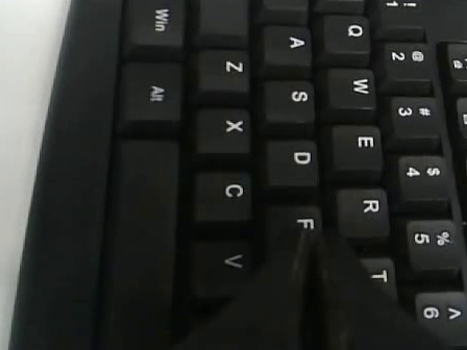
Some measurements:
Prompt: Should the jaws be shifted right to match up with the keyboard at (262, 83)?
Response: no

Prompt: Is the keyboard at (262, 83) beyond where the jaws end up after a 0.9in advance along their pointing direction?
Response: yes

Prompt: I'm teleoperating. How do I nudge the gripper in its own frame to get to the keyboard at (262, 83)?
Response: left by 0.5in, then up by 1.5in, then forward by 1.8in

